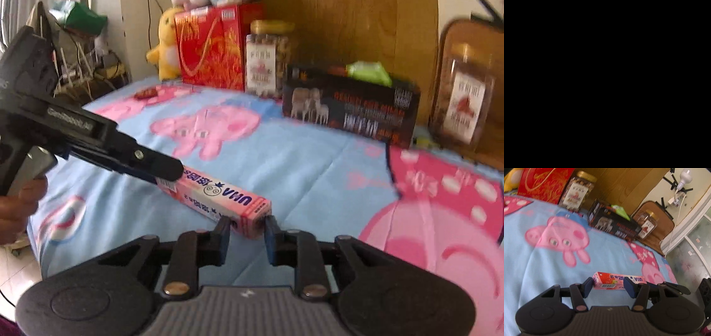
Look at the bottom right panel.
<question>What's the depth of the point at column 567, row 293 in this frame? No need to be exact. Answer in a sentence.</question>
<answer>The point at column 567, row 293 sits about 85 millimeters away.</answer>
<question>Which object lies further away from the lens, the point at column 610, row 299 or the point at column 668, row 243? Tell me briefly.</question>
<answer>Looks like the point at column 668, row 243.</answer>
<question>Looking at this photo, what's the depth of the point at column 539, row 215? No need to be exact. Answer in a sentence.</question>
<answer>It's 188 millimeters away.</answer>
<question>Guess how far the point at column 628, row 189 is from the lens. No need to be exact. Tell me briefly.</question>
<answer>Roughly 390 millimeters.</answer>
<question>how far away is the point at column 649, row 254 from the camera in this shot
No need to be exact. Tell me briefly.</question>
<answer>445 millimeters, roughly.</answer>
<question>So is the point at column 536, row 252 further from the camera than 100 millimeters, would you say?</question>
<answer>Yep.</answer>
